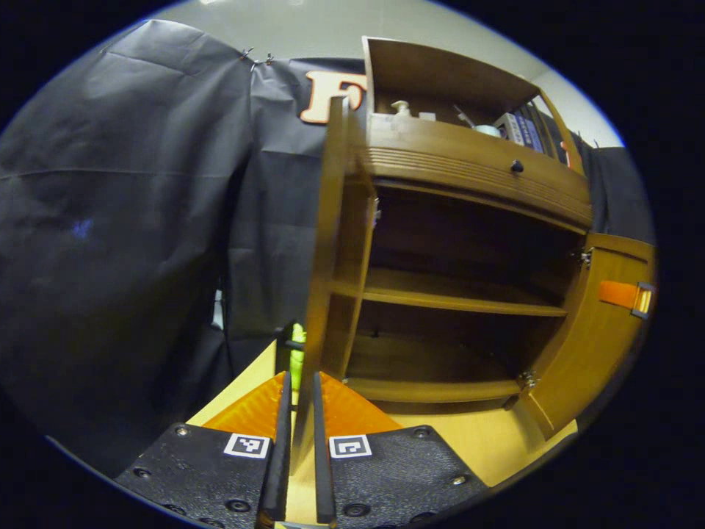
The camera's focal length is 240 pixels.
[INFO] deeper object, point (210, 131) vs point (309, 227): point (309, 227)
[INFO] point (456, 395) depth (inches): 17.9
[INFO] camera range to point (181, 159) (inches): 14.2
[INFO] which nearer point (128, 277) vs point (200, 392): point (128, 277)
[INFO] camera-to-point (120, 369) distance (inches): 10.3
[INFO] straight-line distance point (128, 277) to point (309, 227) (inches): 21.4
